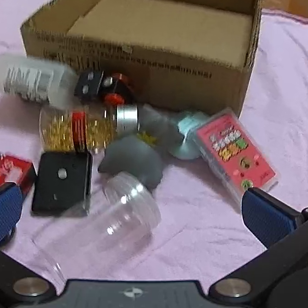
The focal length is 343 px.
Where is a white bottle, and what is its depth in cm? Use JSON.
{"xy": [30, 78], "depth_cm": 32.7}
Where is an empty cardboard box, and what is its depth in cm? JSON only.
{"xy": [145, 69], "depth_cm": 33.7}
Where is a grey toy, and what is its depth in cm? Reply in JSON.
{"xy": [133, 161], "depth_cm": 28.0}
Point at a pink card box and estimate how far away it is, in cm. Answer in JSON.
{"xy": [237, 155], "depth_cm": 30.0}
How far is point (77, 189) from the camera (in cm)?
29.2
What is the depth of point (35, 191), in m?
0.290
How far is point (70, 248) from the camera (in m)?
0.260
